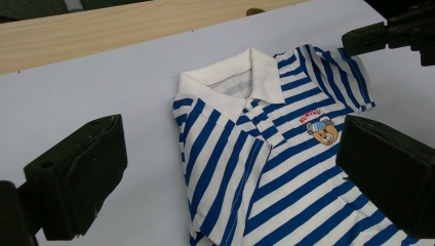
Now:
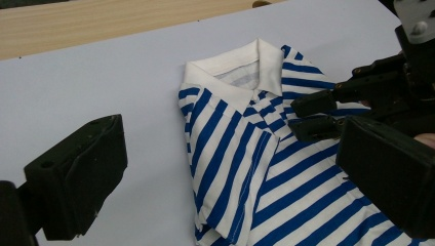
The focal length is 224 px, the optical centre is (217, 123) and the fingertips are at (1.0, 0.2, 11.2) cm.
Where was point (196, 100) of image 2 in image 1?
[190, 111]
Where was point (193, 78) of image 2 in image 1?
[187, 88]
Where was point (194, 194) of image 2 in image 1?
[188, 202]
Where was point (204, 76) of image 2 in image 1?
[198, 86]
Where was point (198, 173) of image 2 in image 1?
[192, 182]
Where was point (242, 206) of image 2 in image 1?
[235, 213]
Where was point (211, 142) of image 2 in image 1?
[205, 151]
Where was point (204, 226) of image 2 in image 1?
[198, 233]
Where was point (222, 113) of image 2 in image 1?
[215, 122]
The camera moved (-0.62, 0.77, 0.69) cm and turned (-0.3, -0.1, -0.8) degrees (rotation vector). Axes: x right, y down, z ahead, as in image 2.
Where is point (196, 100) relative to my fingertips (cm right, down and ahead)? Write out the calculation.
Same point in image 1: (190, 111)
Lens distortion: small
Without the rotation = (190, 111) rotated by (0.3, 0.1, 0.8) degrees = (191, 109)
Disparity in y = 109 - 100 = 9 px, too small to triangulate
Depth ~ 20.8 cm
Right of the camera = (x - centre x) * depth / focal length = (196 - 217) * 20.8 / 224 = -1.9 cm
Down from the camera = (y - centre y) * depth / focal length = (100 - 123) * 20.8 / 224 = -2.1 cm
Offset = (right, down, depth) - fingertips = (-1.9, -2.1, 20.8) - (1.0, 0.2, 11.2) = (-2.9, -2.3, 9.6) cm
If I closed now, would that point be between the fingertips? no
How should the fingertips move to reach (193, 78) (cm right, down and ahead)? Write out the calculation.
Same point in image 1: (187, 88)
Lens distortion: small
Without the rotation = (187, 88) rotated by (0.3, 0.1, 0.8) degrees = (188, 86)
Disparity in y = 86 - 78 = 8 px, too small to triangulate
Depth ~ 23.5 cm
Right of the camera = (x - centre x) * depth / focal length = (193 - 217) * 23.5 / 224 = -2.5 cm
Down from the camera = (y - centre y) * depth / focal length = (78 - 123) * 23.5 / 224 = -4.7 cm
Offset = (right, down, depth) - fingertips = (-2.5, -4.7, 23.5) - (1.0, 0.2, 11.2) = (-3.5, -4.9, 12.3) cm
If I closed now, would that point be between the fingertips? no
